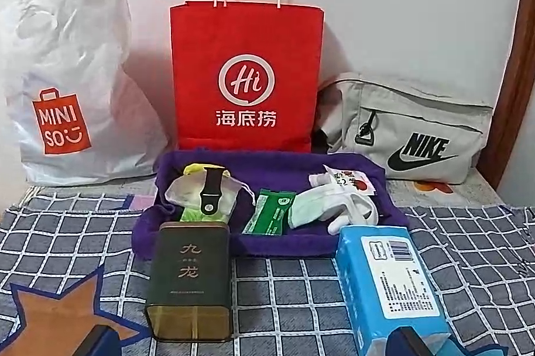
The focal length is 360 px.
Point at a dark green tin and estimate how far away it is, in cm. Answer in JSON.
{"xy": [191, 279], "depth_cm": 33.4}
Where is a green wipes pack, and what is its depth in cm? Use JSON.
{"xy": [270, 212], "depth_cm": 50.1}
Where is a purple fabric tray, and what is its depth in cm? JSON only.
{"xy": [294, 242], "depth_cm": 42.9}
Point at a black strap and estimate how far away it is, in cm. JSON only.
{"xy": [212, 191], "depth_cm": 46.1}
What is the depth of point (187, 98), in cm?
53.4
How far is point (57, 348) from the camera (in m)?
0.32
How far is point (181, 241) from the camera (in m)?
0.37
